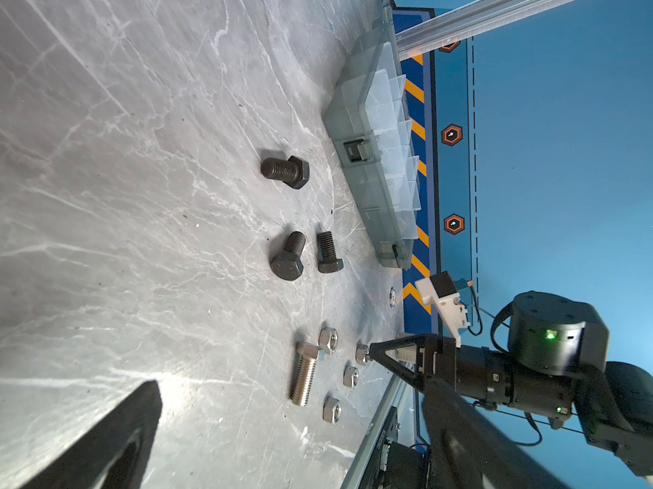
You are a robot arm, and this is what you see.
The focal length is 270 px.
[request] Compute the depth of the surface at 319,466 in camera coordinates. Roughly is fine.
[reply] Around 305 mm
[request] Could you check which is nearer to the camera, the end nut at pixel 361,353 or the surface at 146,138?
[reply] The surface at 146,138
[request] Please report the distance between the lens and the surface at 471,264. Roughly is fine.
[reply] Around 704 mm
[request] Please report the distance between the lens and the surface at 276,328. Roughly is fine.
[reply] Around 233 mm
